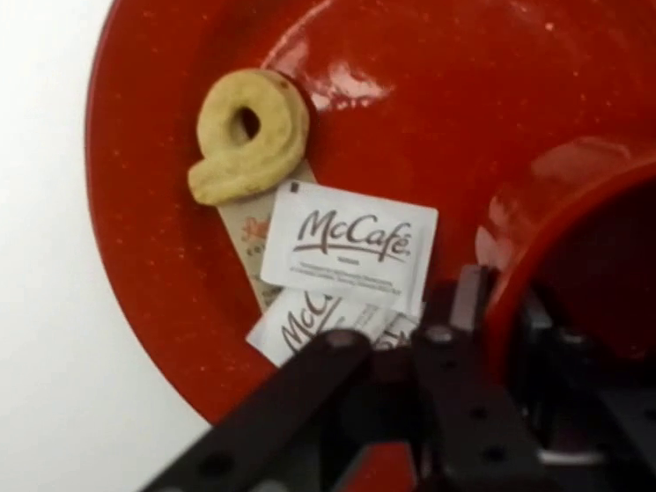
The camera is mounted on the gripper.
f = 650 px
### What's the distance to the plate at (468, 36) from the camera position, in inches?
9.3 in

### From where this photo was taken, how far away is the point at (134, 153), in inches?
10.0 in

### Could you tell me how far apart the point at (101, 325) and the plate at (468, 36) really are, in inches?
8.0 in

